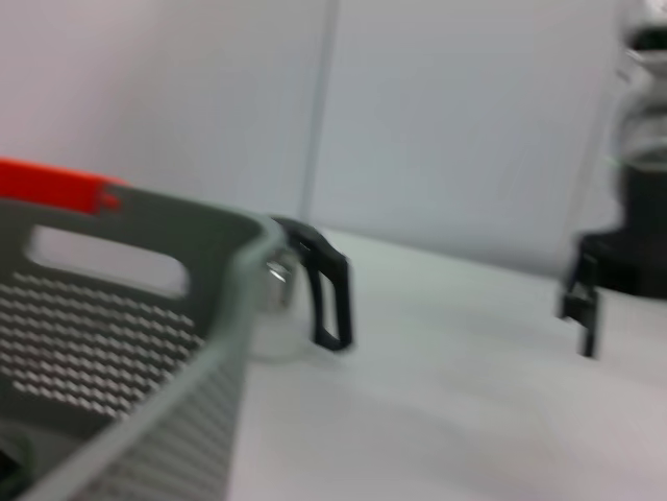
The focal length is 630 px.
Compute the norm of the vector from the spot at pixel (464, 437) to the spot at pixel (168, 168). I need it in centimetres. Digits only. 38.5
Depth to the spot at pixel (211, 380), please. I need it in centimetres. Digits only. 29.0
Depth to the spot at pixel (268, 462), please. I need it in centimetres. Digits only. 45.4
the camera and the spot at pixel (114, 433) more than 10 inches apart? No.
